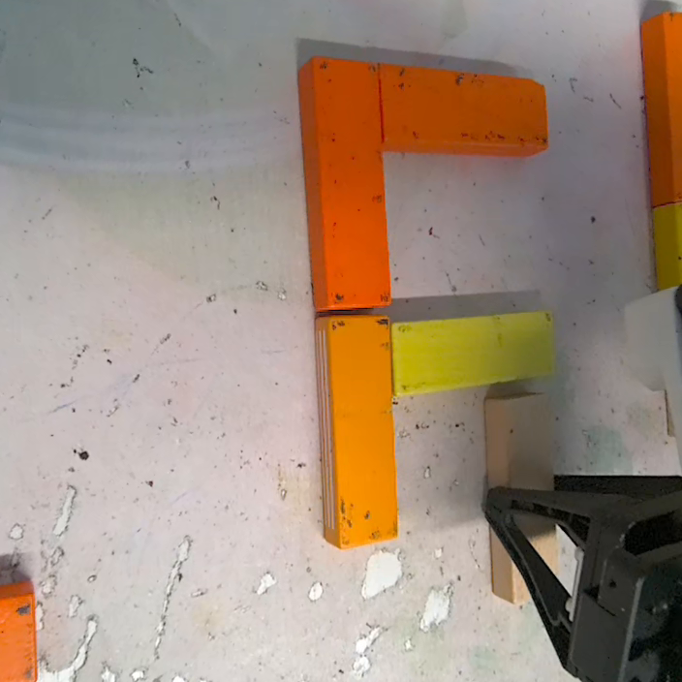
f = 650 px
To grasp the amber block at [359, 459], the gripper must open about 32 millimeters.
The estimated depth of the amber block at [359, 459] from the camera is 260 millimeters.
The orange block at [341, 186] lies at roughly 251 millimeters from the camera.
